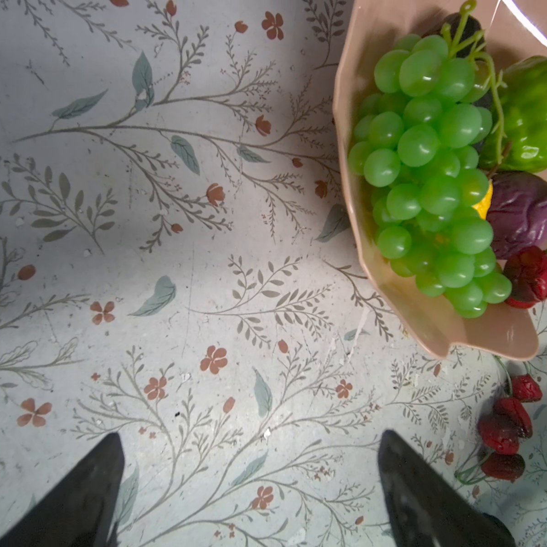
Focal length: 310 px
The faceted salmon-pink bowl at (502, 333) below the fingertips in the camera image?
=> No.
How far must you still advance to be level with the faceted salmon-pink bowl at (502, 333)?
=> 11 centimetres.
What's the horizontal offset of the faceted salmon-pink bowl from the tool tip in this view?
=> 17 centimetres right.
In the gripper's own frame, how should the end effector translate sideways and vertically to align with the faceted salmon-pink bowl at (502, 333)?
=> 17 centimetres right / 4 centimetres down.
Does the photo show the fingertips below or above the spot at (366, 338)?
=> Below.
